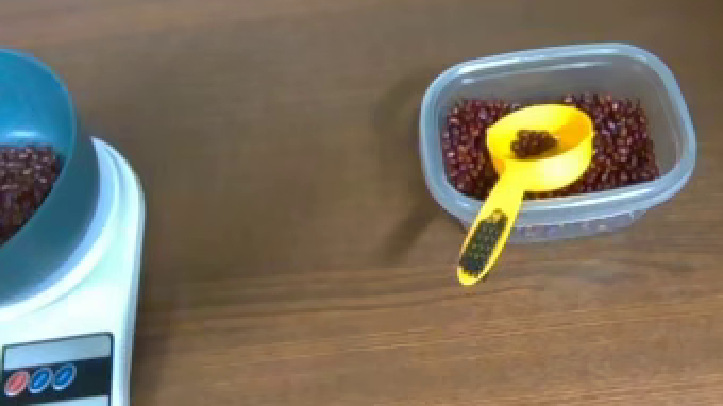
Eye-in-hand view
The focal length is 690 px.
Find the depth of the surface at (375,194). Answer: The camera is 19.3 inches from the surface at (375,194).
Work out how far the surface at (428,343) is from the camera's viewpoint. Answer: About 16.8 inches.
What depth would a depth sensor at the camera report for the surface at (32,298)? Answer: Roughly 17.7 inches from the viewpoint.
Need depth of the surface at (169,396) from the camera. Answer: Somewhere near 17.3 inches.
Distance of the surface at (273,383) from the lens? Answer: 17.0 inches, roughly.
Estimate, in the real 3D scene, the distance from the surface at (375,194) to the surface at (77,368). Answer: I'd say 8.4 inches.
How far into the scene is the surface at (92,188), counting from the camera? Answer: Its depth is about 17.5 inches.
